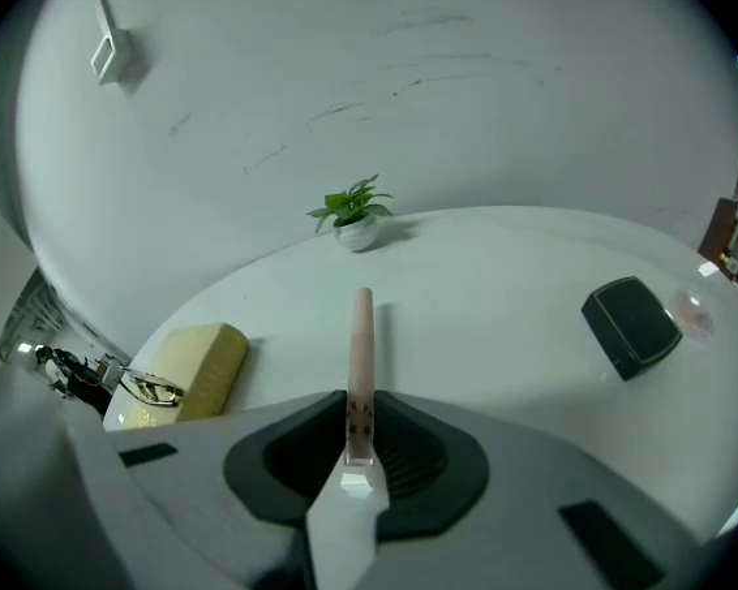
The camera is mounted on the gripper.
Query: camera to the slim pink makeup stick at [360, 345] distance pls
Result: 5.1 inches
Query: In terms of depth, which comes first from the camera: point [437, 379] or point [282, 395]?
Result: point [437, 379]
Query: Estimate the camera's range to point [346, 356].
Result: 6.3 inches
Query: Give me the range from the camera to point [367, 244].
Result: 10.0 inches
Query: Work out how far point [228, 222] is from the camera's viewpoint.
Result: 13.1 inches
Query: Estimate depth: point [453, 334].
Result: 5.6 inches
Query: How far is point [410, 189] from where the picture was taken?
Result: 11.1 inches
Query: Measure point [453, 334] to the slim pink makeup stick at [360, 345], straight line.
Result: 2.8 inches
